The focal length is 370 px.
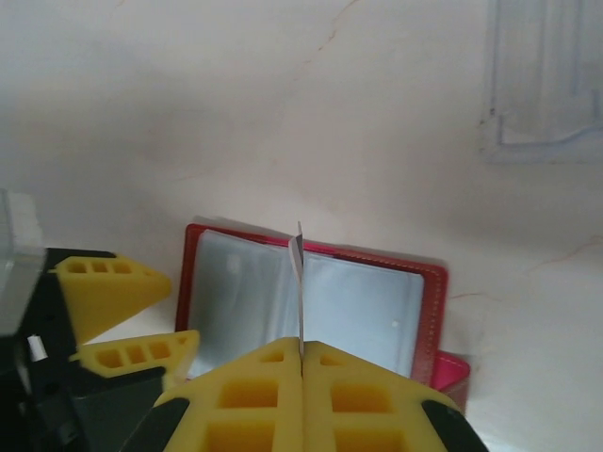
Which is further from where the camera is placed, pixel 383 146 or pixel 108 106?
pixel 108 106

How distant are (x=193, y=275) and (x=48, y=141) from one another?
0.193m

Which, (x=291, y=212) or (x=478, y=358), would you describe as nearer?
(x=478, y=358)

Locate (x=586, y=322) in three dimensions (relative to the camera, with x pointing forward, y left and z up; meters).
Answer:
(0.155, -0.121, -0.041)

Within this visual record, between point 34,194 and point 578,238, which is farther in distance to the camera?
point 34,194

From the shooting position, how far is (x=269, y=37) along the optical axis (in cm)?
22.4

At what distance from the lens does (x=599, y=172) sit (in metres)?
0.155

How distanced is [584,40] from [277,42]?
0.153 meters

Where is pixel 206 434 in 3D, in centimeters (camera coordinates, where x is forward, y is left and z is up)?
(5.8, 1.5, -3.3)

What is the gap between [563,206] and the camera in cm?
16.0

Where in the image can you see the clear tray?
(499,132)

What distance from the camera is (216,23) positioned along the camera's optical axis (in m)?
0.241

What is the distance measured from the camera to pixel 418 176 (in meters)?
0.186

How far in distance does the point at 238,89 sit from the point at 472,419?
222mm

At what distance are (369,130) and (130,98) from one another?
18.5 centimetres

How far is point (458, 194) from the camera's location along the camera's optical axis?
178 mm

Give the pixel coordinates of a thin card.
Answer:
[300, 282]

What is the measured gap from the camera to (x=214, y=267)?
237 mm

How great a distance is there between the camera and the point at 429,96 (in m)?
0.184
